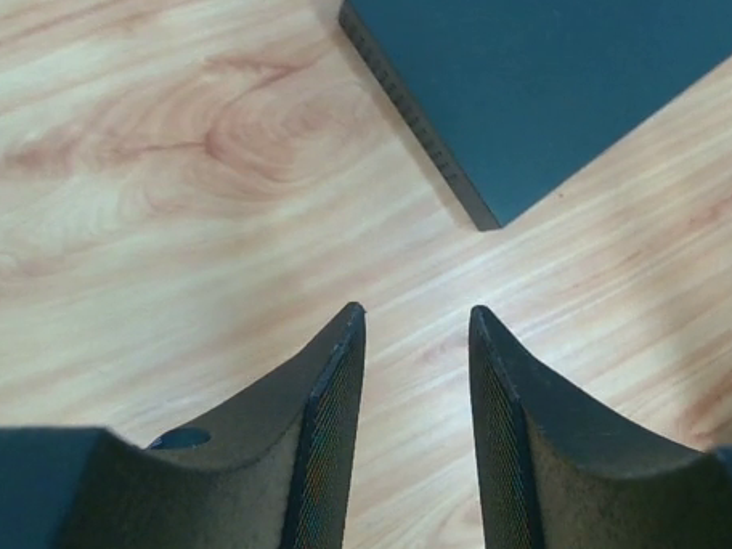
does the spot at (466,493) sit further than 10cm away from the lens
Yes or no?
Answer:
yes
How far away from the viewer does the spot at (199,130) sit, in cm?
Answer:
23.0
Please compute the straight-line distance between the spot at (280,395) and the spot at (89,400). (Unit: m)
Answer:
0.158
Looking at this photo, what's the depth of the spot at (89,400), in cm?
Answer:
22.6
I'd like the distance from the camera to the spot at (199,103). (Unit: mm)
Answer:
229
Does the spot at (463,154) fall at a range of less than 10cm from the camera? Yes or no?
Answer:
no
